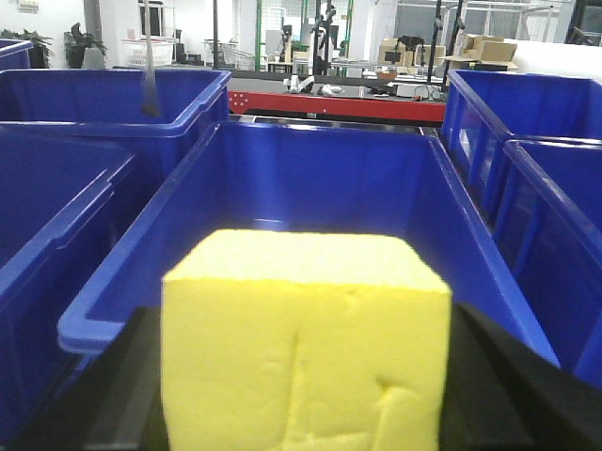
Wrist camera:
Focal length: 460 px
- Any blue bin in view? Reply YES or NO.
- YES.
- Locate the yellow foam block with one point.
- (303, 343)
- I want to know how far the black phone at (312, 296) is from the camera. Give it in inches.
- I don't see the black phone anywhere in the frame.
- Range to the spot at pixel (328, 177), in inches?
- About 28.7 in from the camera.
